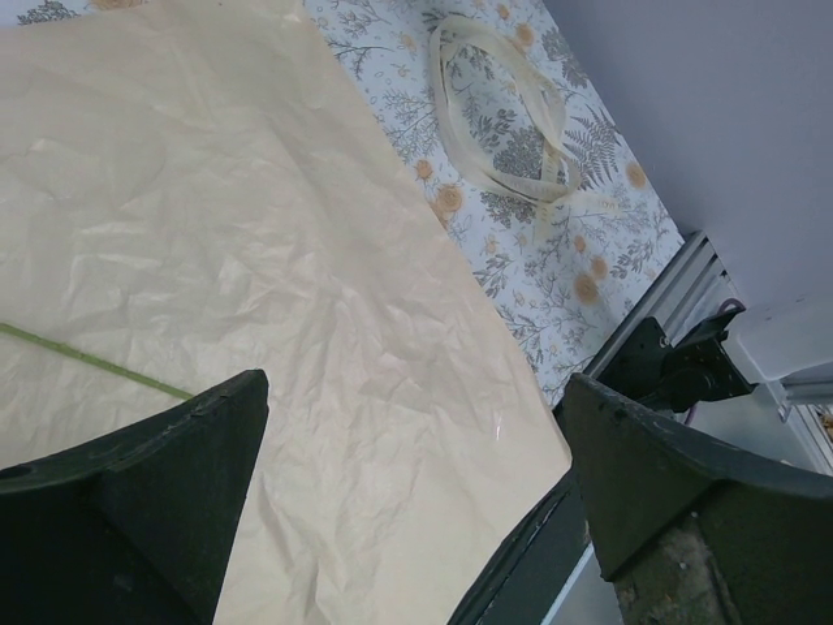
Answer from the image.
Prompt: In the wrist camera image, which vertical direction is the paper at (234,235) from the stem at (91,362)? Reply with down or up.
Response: up

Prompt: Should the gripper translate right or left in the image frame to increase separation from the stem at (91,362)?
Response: right

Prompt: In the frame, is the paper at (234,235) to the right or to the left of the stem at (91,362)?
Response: right

